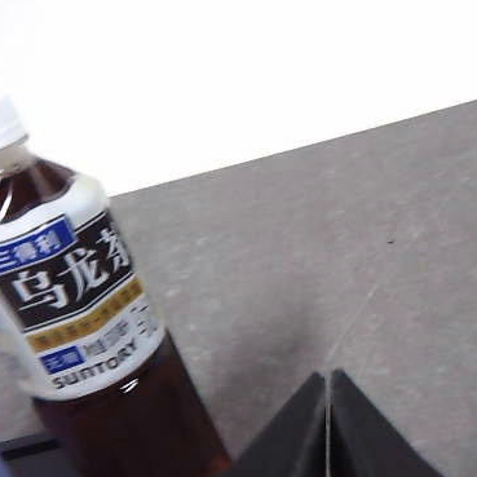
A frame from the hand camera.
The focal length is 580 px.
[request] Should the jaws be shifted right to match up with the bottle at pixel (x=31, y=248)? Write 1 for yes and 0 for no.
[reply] 0
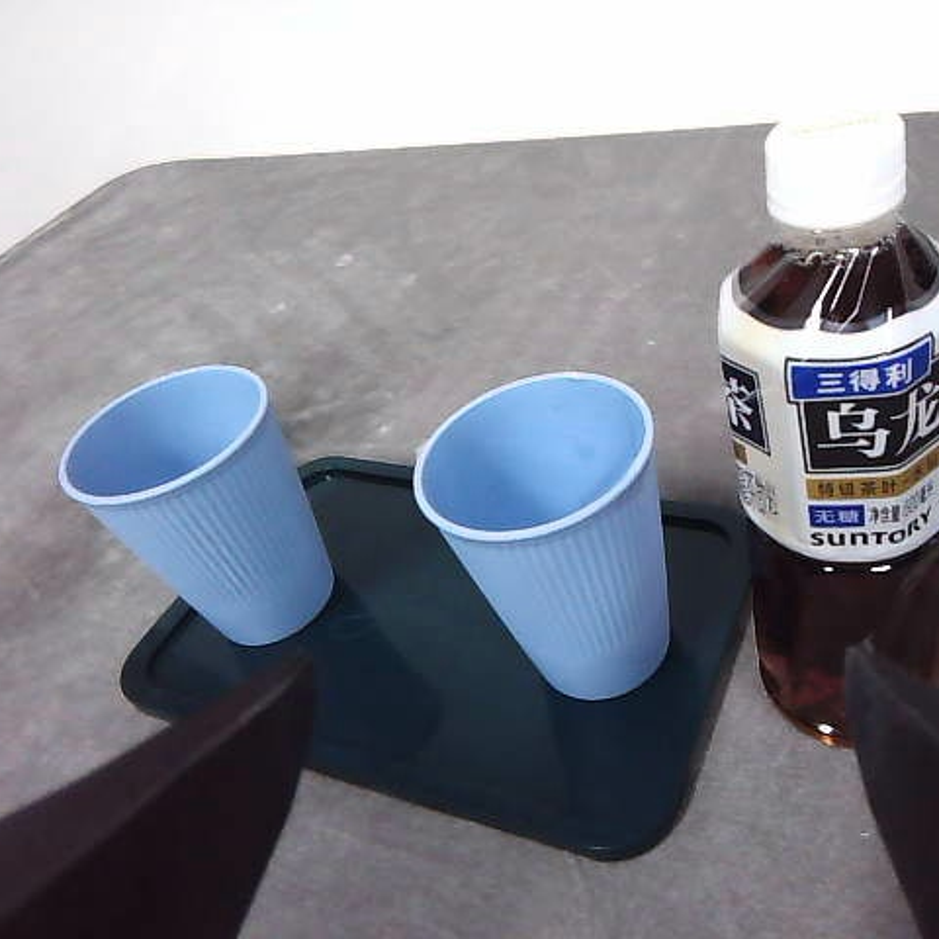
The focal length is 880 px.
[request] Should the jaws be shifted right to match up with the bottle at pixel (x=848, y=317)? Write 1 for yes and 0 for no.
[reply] 1
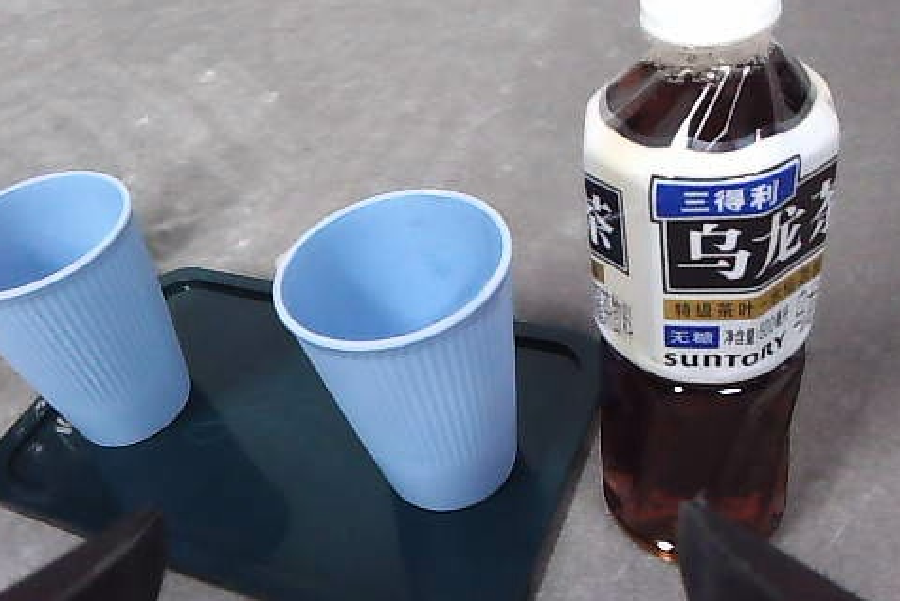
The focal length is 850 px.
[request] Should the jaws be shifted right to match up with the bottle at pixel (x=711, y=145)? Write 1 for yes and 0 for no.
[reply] 1
